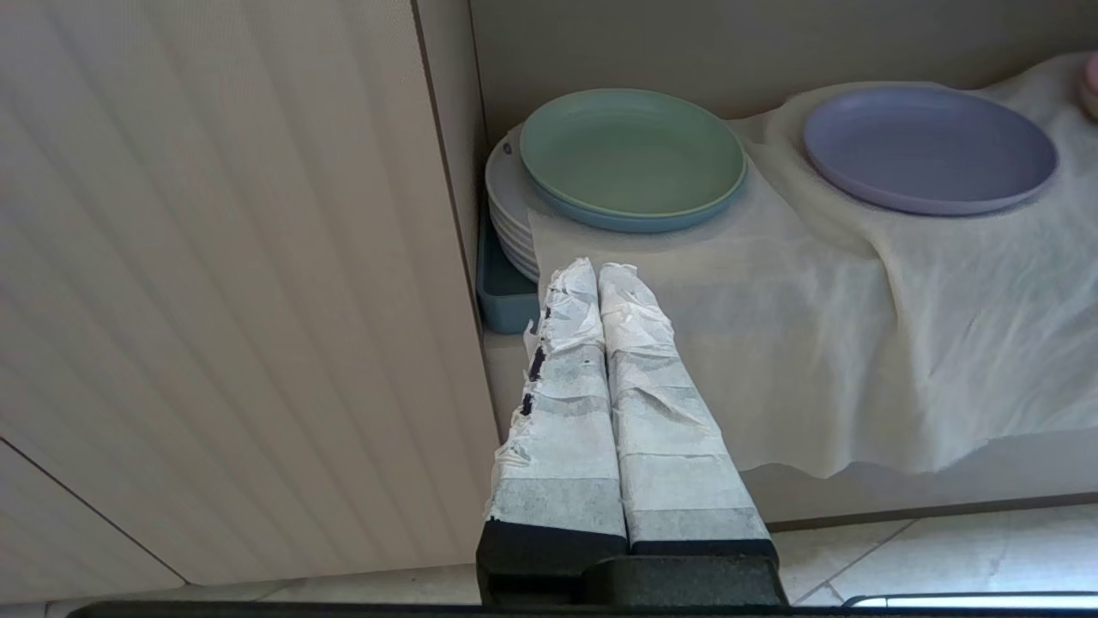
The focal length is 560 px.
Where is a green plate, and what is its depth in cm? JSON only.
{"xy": [630, 153], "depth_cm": 51.7}
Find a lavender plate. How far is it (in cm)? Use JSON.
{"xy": [928, 151], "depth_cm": 50.9}
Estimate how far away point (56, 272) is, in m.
0.334
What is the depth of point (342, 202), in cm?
32.0
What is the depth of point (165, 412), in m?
0.419
